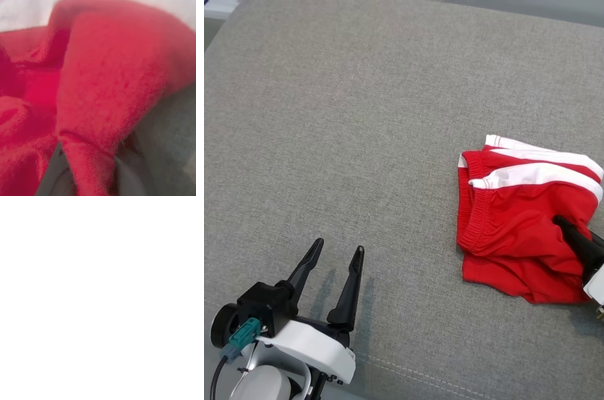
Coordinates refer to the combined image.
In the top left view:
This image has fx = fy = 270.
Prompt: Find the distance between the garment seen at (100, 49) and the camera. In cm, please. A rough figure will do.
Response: 8cm

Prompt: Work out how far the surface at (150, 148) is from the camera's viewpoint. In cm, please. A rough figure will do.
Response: 10cm

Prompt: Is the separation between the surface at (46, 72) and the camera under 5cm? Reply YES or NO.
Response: NO

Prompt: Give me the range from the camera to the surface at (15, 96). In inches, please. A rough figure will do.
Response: 5in

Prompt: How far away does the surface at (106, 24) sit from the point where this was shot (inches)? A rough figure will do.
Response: 3in

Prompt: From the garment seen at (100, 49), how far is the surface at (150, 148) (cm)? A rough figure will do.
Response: 5cm

